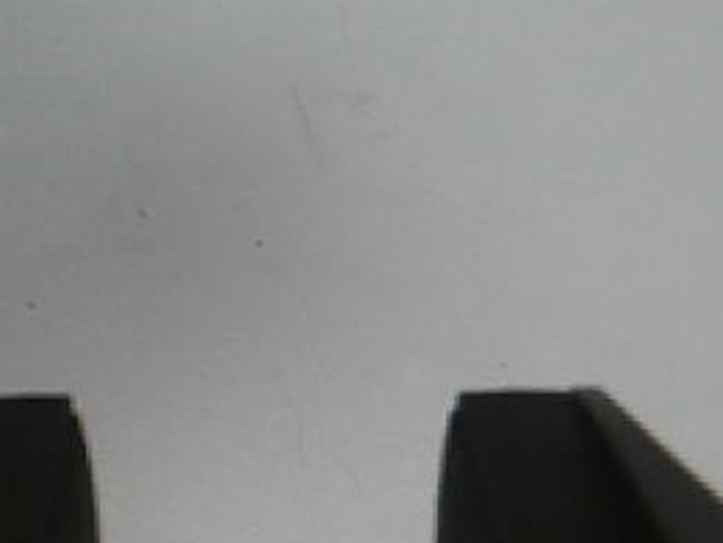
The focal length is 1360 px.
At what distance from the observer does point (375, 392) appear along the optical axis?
28.3cm

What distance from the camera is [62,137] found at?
274mm

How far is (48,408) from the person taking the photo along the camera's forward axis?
0.11m

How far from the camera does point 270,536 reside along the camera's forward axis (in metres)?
0.28

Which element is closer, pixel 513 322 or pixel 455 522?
pixel 455 522

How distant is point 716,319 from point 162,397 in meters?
0.12

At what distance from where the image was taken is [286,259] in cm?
28.1

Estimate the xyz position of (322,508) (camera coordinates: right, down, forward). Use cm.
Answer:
(-0.8, 4.7, 28.0)

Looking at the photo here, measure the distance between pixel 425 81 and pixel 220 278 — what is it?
6.0 centimetres

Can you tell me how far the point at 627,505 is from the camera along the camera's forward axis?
0.10 meters

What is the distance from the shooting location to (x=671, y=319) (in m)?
0.29

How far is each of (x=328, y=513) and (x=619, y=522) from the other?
189 millimetres

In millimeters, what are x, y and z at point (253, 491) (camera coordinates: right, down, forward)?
(-22, 44, 278)

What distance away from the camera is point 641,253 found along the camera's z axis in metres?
0.29

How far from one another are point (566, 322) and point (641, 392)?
2.1 centimetres

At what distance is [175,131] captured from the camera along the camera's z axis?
0.913 feet

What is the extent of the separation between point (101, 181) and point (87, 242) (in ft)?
0.04

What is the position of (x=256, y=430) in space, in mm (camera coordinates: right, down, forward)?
(-21, 32, 278)

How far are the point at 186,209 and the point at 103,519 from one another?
0.06 meters

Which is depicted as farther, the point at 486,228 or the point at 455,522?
the point at 486,228
